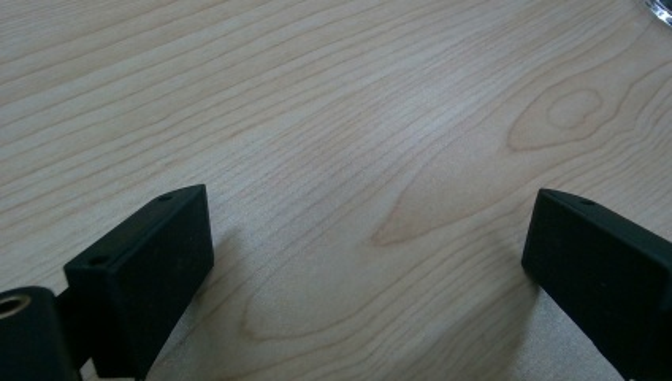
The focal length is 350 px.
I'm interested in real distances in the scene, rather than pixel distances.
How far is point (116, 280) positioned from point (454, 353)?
0.078 metres

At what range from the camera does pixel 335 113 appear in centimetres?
12.0

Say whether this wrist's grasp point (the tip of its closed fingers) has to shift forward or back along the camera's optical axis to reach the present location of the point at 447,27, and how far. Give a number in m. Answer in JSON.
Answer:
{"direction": "forward", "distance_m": 0.026}

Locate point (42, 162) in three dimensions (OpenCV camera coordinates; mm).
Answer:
(-96, -9, 111)

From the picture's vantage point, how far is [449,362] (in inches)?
3.42

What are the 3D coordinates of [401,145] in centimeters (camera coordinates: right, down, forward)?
(2.2, -1.5, 11.5)

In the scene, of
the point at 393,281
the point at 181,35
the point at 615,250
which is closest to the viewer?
the point at 615,250

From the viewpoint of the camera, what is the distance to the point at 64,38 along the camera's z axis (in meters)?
0.135

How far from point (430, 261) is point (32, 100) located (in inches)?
5.80

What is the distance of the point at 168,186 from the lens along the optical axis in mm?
108

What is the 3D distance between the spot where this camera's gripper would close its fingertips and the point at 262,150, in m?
0.040

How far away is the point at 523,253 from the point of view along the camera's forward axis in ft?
0.319

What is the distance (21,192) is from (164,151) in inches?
1.74

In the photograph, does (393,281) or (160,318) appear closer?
(160,318)

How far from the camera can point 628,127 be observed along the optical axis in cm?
11.8

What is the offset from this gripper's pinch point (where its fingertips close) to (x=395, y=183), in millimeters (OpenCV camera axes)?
(9, -10, -5)

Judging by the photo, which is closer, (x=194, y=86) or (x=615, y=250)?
(x=615, y=250)

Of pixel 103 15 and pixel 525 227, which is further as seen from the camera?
pixel 103 15

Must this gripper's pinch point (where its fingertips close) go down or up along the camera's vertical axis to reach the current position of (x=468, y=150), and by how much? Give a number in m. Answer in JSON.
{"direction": "up", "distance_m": 0.021}

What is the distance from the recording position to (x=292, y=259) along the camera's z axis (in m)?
0.098

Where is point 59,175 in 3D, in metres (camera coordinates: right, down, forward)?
(-0.089, -0.005, 0.109)

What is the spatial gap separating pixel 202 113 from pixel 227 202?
3.6cm

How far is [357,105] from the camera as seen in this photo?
12.2 centimetres

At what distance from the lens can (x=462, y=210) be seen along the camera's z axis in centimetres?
10.5

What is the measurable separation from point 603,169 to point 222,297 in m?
0.124

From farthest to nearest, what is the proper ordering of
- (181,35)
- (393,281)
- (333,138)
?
(181,35), (333,138), (393,281)
